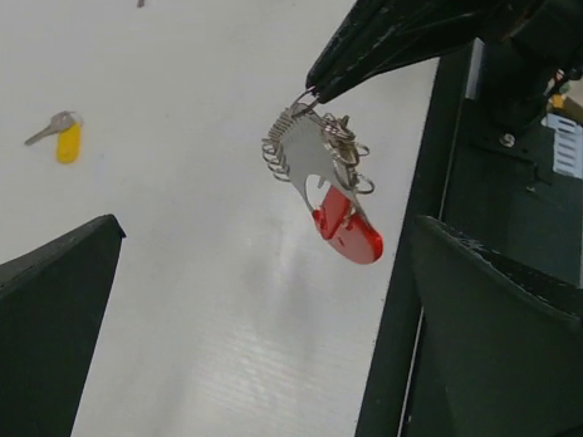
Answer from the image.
A curtain is raised over the photo from its bottom edge. Which of the red tag at (x=356, y=239) or the yellow-tagged key at (x=68, y=145) gets covered first?
Answer:
the red tag
Would the red tag at (x=356, y=239) have to shift right in the image to move horizontally toward the yellow-tagged key at (x=68, y=145)?
Answer:
no
To list the yellow-tagged key at (x=68, y=145) ahead of the red tag at (x=356, y=239) when naming things across the image from one edge to the other, which edge, left or right, do you begin at?
Answer:
left
If the yellow-tagged key at (x=68, y=145) were picked up and set down right beside the red tag at (x=356, y=239), would it have moved mostly toward the camera or away from the camera?
Answer:
toward the camera
